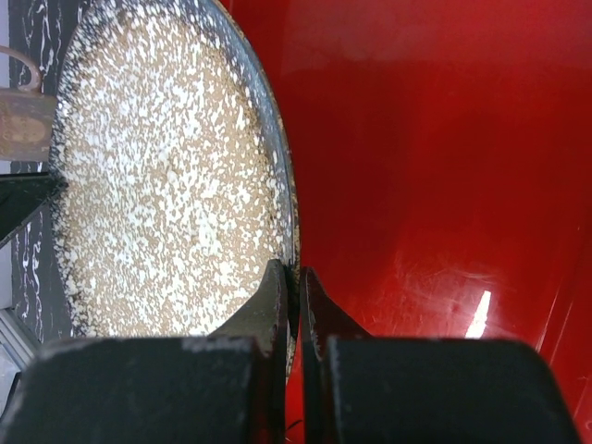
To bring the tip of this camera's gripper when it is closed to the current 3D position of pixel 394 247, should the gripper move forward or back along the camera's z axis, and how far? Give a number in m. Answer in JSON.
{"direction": "forward", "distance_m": 0.077}

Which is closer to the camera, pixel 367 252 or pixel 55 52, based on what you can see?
pixel 367 252

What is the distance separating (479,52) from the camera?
7.38 inches

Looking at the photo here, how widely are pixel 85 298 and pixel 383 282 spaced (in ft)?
0.69

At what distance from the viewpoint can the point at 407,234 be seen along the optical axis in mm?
221

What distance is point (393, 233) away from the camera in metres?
0.23

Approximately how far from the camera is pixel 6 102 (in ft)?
1.35

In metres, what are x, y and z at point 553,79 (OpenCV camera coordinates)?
(0.122, -0.070, 0.171)

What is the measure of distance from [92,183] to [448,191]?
233 mm

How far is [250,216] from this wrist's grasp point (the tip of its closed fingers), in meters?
0.03

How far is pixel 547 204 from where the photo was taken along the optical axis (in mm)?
178

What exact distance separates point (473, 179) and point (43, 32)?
1.824 ft

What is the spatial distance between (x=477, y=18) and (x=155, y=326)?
0.25 meters

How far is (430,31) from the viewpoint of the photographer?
200 mm

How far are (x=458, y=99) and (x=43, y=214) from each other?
22.78 inches

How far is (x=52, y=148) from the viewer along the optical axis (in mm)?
273

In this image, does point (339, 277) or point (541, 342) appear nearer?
point (541, 342)

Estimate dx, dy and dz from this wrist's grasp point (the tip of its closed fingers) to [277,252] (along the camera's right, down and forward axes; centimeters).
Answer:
(-0.7, -0.8, 0.1)

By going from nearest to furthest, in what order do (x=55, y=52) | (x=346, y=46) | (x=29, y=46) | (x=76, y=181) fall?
(x=346, y=46)
(x=76, y=181)
(x=55, y=52)
(x=29, y=46)

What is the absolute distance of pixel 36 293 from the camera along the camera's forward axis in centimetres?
58.6

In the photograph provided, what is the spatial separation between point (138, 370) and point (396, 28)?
9.11 inches

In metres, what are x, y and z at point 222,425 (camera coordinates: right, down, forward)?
(-0.007, 0.017, 0.031)

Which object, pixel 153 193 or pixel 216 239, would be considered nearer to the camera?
pixel 216 239

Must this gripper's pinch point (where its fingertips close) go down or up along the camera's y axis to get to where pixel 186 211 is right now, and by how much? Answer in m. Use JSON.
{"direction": "up", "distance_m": 0.027}

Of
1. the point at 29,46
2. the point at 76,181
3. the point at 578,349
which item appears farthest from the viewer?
the point at 29,46

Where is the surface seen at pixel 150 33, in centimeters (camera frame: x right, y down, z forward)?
(-7.8, -10.0, 18.6)

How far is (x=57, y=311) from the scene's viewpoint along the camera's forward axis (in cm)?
54.5
